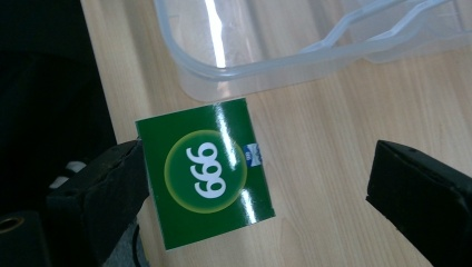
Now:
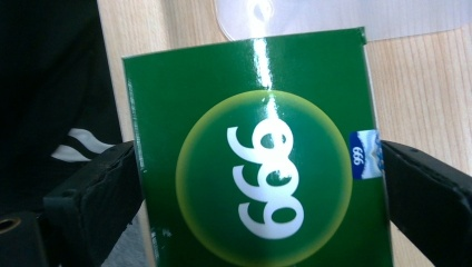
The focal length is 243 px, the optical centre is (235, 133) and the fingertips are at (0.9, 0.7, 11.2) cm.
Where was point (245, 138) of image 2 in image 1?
[195, 152]
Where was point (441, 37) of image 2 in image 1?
[316, 82]
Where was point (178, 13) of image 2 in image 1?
[153, 80]
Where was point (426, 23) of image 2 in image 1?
[306, 75]
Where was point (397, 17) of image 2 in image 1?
[289, 72]
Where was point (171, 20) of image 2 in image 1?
[149, 85]
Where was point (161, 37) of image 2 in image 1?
[144, 95]
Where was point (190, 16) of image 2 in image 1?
[161, 81]
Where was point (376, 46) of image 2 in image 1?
[279, 90]
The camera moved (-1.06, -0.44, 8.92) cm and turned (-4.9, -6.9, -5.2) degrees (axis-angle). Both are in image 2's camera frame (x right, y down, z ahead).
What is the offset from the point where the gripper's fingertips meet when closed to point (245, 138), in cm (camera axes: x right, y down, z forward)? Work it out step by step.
Match in image 1: (195, 152)
Lens distortion: small
With the camera's turn undone = (195, 152) rotated by (4.9, 6.9, 5.2) degrees = (224, 129)
Shift in x = 224 − 245 = -21 px
Pixels from centre = 224 − 235 = -11 px
Depth = (focal length × move right − pixels from centre × move ahead) ÷ shift = (243 × (-1.06) − (-11) × 8.92) ÷ (-21) = (-257.58 − (-98.12)) ÷ (-21) = -159.46 ÷ (-21) = 7.6 cm
Right of the camera = (x − centre x) × depth ÷ focal length = (245 − 235) × 7.6 ÷ 243 = 0.3 cm
Down from the camera = (y − centre y) × depth ÷ focal length = (138 − 133) × 7.6 ÷ 243 = 0.2 cm
From the fingertips = (right, down, depth) − fingertips = (0.3, 0.2, 7.6) − (0.9, 0.7, 11.2) = (-0.6, -0.5, -3.6) cm
Would closing now pinch that exact spot? maybe
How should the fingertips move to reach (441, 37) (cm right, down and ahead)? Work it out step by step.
Match in image 1: (316, 82)
Lens distortion: small
With the camera's turn undone = (316, 82) rotated by (4.9, 6.9, 5.2) degrees = (358, 66)
Shift in x = 358 − 441 = -83 px
Pixels from centre = 358 − 235 = 123 px
Depth = (focal length × move right − pixels from centre × move ahead) ÷ shift = (243 × (-1.06) − 123 × 8.92) ÷ (-83) = (-257.58 − 1097.16) ÷ (-83) = -1354.74 ÷ (-83) = 16.3 cm
Right of the camera ≈ 13.9 cm
Down from the camera ≈ -6.6 cm
From the fingertips = (right, down, depth) − fingertips = (13.9, -6.6, 16.3) − (0.9, 0.7, 11.2) = (13.0, -7.3, 5.1) cm
Would closing now pinch that exact spot? no
